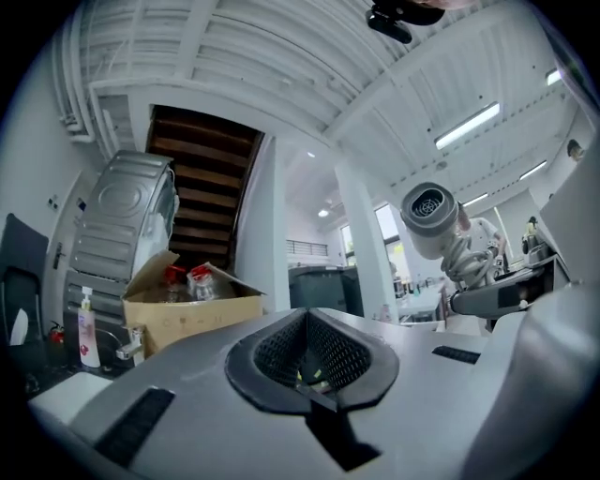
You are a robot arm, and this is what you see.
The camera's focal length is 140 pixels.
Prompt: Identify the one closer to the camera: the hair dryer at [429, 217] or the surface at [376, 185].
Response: Going with the hair dryer at [429, 217].

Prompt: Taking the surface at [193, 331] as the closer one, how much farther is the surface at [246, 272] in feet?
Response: Just about 3.8 ft.

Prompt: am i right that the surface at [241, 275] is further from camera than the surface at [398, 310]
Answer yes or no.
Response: Yes.

